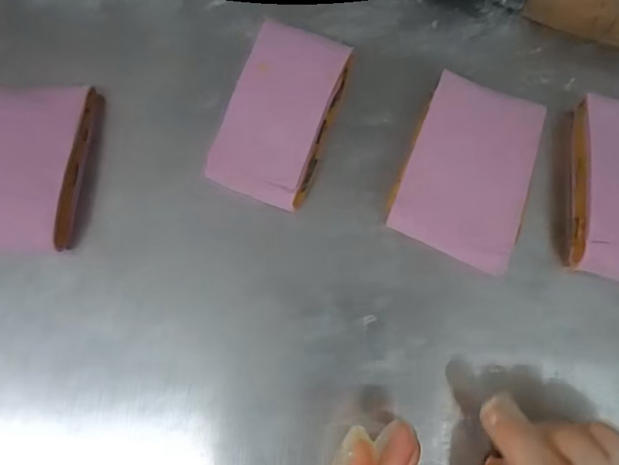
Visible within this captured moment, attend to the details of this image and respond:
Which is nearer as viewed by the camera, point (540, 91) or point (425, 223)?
point (425, 223)

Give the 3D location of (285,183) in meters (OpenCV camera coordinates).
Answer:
(-0.014, -0.028, 0.282)

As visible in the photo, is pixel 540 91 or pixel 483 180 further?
pixel 540 91

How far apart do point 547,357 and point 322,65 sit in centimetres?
21.0

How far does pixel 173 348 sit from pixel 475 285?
177 millimetres

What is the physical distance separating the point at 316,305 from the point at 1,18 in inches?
10.87

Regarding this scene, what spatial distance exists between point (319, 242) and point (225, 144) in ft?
0.262

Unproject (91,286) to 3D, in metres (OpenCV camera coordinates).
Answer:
(-0.126, 0.031, 0.285)

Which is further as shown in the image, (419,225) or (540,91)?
(540,91)

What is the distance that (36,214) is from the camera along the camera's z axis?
27.6 cm

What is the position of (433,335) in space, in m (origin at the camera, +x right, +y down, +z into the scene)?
(0.071, 0.059, 0.284)

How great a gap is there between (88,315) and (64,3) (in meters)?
0.203

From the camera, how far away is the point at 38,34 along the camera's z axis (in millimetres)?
319

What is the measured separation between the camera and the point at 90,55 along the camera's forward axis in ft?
1.028

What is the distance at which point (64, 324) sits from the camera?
0.282 meters

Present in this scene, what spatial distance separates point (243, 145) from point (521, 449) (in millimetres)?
210

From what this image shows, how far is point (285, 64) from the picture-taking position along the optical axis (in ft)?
0.937

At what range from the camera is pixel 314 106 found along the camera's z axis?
11.08 inches

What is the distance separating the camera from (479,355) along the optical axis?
0.281 metres

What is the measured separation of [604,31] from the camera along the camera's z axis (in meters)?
0.295

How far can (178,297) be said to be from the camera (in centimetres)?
28.3
